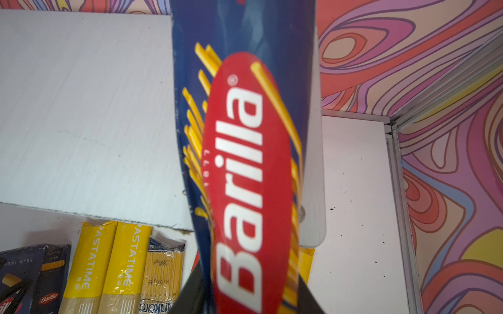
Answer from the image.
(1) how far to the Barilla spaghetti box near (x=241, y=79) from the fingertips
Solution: ~8.3 cm
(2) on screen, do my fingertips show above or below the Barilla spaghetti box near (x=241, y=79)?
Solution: below
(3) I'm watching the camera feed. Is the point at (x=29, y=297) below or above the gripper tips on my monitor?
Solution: below
